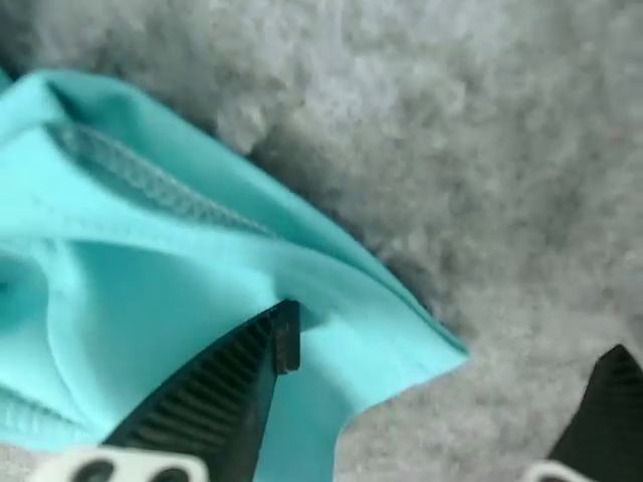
The scene depth at the point at <387, 200> is one hundred two millimetres.
In this photo, of the point at <293, 20> and the point at <500, 333>, the more distant one is the point at <500, 333>.
Measured from the camera, the point at <410, 45> is eighty-four millimetres away.
Measured point to point, the point at <410, 45> and the point at <500, 333> are seventy-nine millimetres apart.
When the point at <393, 125> and the point at <514, 293> are compared by distance to the camera, the closer is the point at <393, 125>.
The depth of the point at <214, 277> is one hundred nine millimetres.
